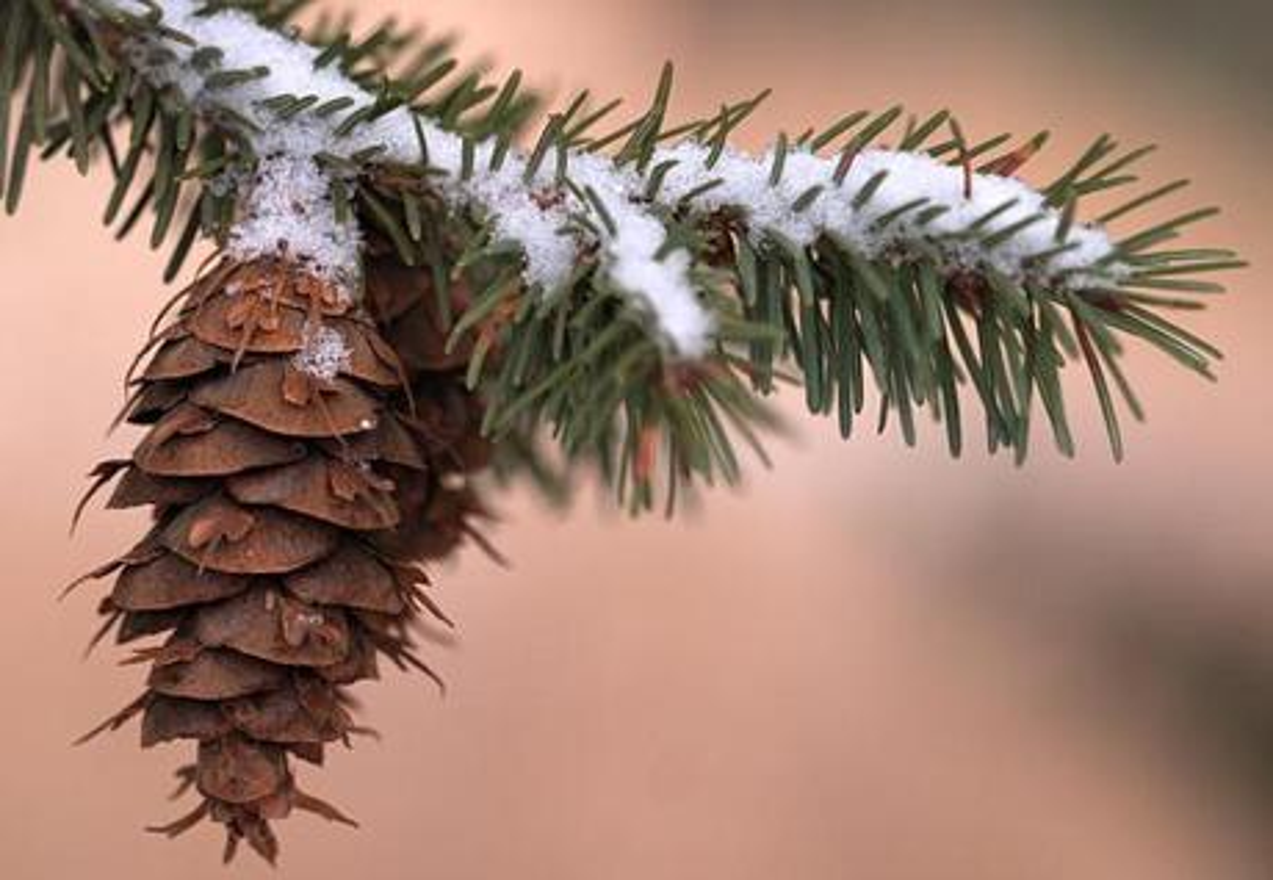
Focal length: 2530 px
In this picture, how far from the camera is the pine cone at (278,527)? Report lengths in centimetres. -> Around 30.2cm.
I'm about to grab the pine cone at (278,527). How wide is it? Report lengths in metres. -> Best guess: 0.040m.
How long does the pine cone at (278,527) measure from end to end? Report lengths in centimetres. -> Around 7.0cm, longest side.
